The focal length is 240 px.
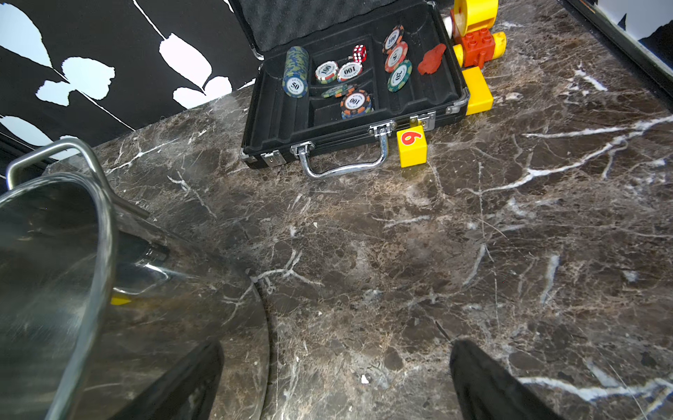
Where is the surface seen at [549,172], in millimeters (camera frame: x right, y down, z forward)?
(209, -40, 227)

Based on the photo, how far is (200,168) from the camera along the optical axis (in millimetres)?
388

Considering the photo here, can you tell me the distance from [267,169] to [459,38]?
29.2 cm

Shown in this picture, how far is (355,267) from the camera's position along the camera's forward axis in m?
0.245

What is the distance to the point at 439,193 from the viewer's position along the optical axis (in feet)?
0.816

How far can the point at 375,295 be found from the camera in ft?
0.750

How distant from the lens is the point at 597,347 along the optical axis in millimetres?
169

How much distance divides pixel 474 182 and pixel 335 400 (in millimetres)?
234

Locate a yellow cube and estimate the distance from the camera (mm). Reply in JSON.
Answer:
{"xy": [411, 145], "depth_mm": 245}

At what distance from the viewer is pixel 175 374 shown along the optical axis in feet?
0.239

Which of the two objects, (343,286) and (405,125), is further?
(405,125)

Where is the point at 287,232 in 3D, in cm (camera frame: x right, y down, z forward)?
(-5.4, 1.9, 28.2)

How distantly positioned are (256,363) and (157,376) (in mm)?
122

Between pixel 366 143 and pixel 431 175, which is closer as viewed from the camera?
pixel 431 175

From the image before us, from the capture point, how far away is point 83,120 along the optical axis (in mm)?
542

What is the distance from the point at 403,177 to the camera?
0.267 m

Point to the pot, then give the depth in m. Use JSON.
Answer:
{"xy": [54, 254], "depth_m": 0.217}

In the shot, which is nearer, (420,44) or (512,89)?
(512,89)

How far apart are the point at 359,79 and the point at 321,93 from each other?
0.057 metres
